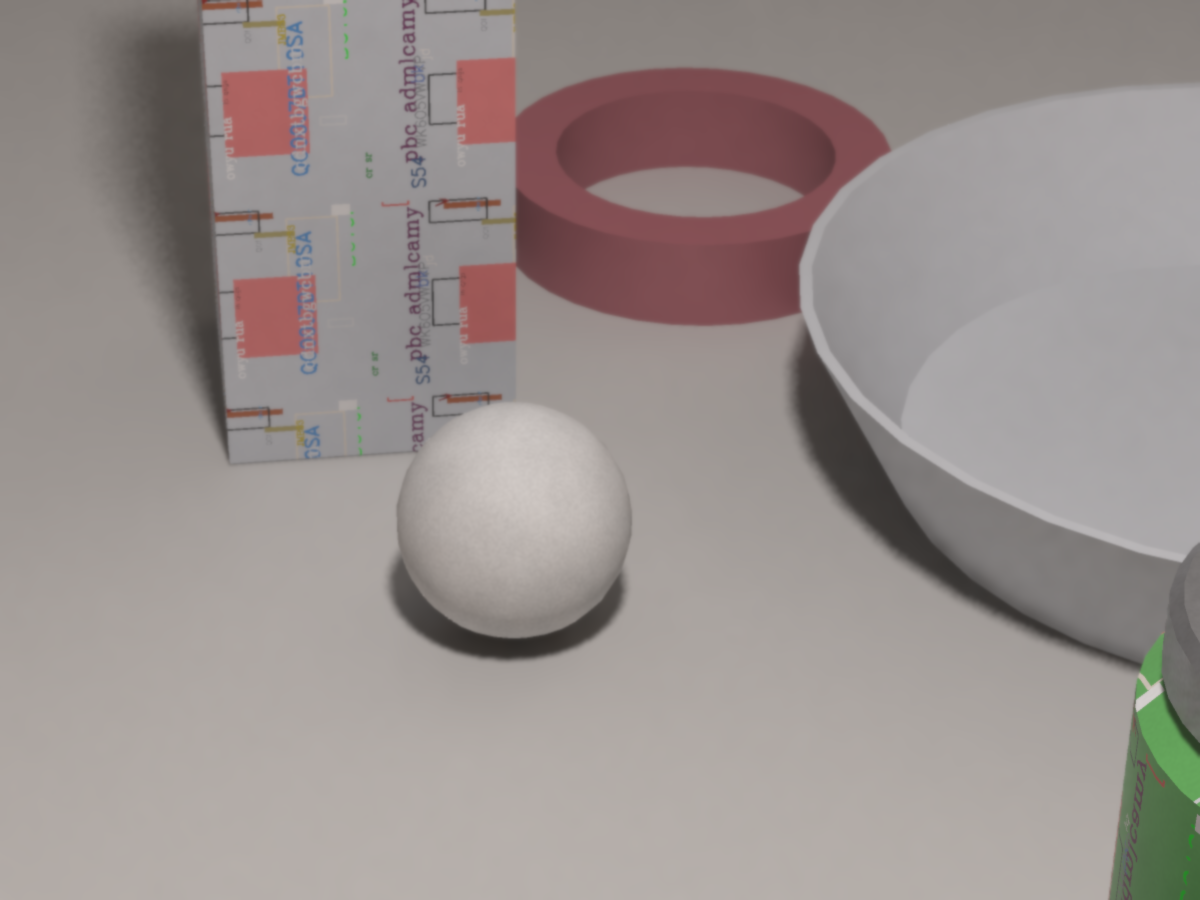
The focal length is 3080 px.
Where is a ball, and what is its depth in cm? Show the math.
Location: (514, 520)
Opposite edges: (514, 402), (514, 637)
Apparent size = 637 − 402 = 235 px
Real size ≈ 5.1 cm
Depth = focal length × real size ÷ apparent size = 3080 × 5.1 ÷ 235 = 66.8 cm
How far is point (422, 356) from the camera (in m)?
0.736
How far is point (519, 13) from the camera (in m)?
0.970
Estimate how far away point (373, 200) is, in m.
0.712
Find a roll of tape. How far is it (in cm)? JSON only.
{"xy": [670, 133], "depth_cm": 87.5}
